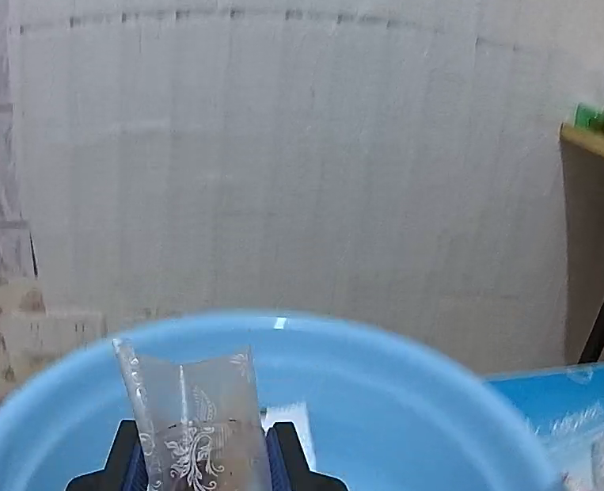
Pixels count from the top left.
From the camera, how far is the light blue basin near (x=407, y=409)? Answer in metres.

0.254

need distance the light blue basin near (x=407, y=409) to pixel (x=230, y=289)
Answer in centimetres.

57.2

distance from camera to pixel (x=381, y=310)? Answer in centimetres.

86.7

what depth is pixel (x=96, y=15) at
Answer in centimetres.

58.8

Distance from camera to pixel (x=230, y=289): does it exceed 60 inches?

No

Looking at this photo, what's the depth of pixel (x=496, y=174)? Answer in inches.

31.4

